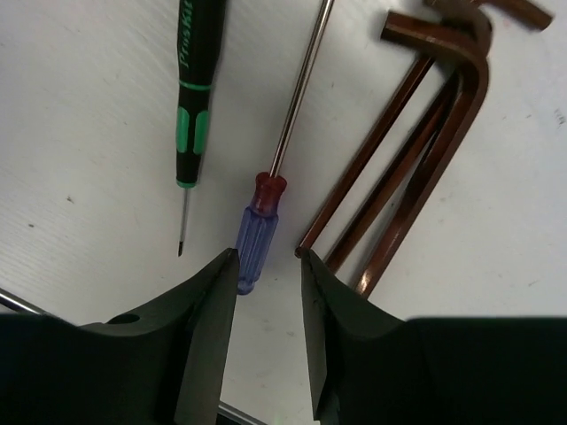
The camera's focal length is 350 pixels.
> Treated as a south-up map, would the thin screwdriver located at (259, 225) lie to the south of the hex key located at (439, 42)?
No.
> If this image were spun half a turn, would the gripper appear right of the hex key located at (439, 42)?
Yes.
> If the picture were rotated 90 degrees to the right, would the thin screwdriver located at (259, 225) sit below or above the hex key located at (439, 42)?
Above.
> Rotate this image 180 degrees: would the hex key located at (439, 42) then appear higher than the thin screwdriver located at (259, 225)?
No.
